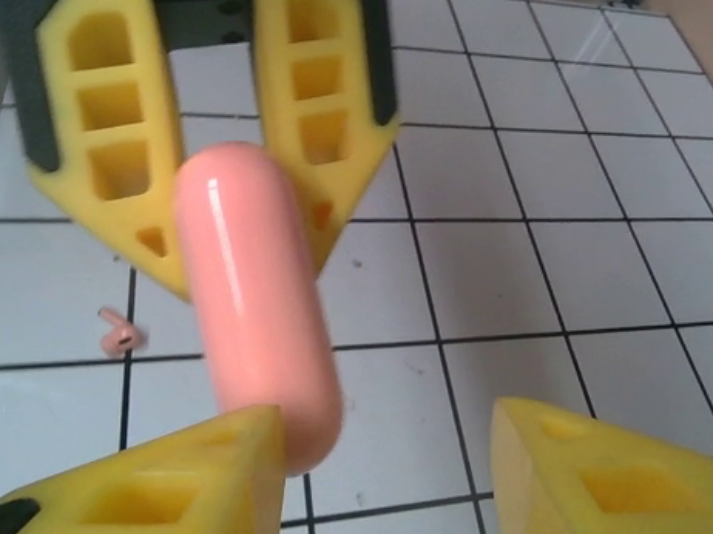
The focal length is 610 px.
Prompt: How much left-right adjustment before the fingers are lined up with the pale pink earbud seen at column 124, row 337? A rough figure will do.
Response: 15 centimetres left

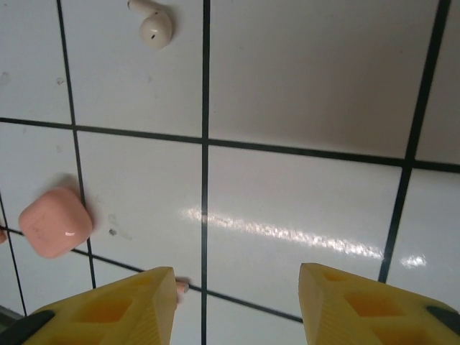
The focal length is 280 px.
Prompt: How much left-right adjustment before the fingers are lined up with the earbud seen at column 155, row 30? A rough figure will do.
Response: 4 centimetres left

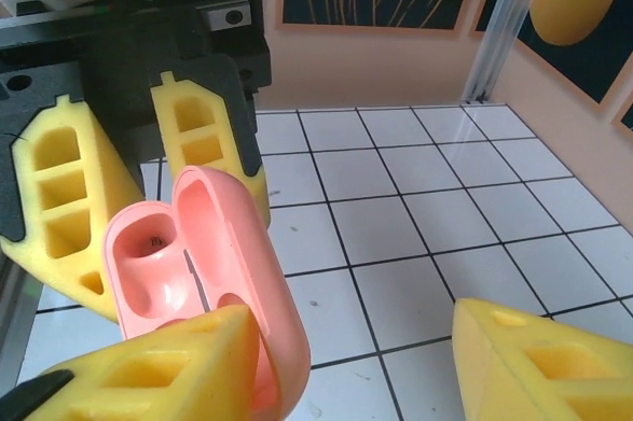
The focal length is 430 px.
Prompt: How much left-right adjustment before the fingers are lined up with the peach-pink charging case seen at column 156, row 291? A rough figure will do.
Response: 5 centimetres left

